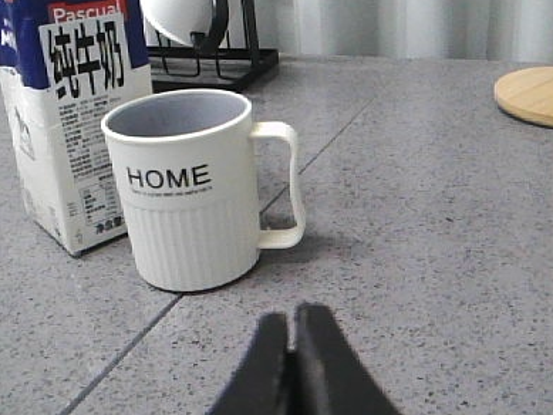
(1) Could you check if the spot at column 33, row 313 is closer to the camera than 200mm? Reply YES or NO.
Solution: NO
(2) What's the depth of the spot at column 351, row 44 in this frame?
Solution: I'd say 802mm.
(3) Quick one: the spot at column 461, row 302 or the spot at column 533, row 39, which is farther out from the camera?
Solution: The spot at column 533, row 39 is the more distant one.
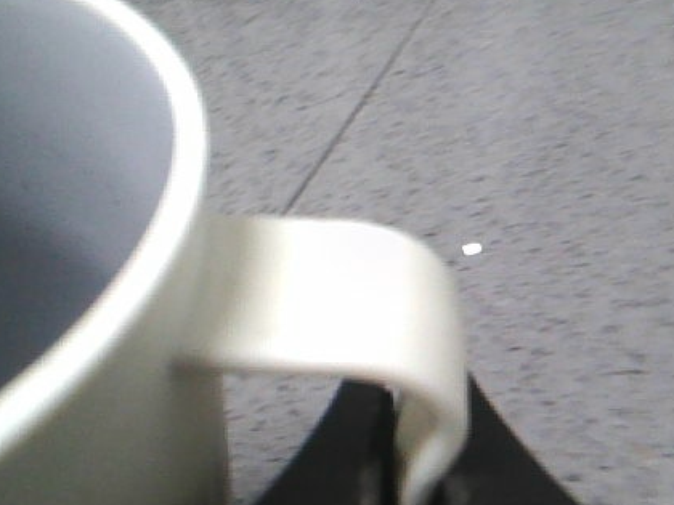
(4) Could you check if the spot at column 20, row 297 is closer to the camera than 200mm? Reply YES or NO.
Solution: YES
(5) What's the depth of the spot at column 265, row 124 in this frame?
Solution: I'd say 302mm.
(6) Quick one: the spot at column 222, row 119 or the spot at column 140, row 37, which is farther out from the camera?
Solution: The spot at column 222, row 119 is the more distant one.
